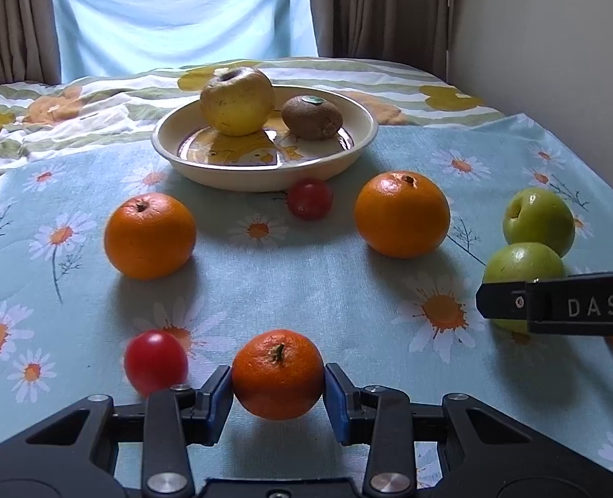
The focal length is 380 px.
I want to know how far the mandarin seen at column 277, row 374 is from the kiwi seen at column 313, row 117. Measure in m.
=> about 0.260 metres
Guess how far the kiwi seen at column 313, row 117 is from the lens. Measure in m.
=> about 0.332 metres
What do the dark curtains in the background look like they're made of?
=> Some kind of fabric
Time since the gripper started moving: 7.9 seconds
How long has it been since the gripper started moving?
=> It has been 7.9 seconds since the gripper started moving.
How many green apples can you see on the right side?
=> There are two green apples.
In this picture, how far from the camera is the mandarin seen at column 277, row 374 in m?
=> about 0.131 metres
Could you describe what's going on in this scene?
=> A black gripper is holding or closing around a small orange citrus fruit above a light blue surface printed with daisies. Other fruit is scattered around it, and a cream bowl with more fruit sits farther back. Curtains and a gray wall are visible in the background.
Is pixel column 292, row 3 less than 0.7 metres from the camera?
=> no
